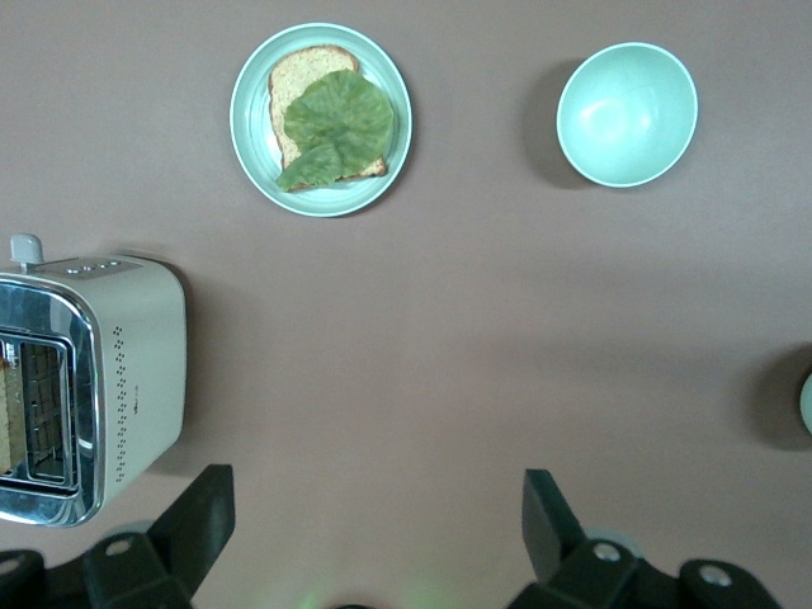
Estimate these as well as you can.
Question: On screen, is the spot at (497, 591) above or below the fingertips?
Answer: In the 2D image, the spot at (497, 591) is below the fingertips.

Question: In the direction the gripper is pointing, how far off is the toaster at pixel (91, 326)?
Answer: 10.9 inches along the approach axis.

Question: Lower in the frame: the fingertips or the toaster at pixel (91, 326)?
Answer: In the frame, the fingertips appear lower than the toaster at pixel (91, 326).

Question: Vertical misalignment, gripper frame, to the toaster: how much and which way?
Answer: Just 0.9 inches up.

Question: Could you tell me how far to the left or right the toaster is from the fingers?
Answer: Something like 10.9 inches to the left.

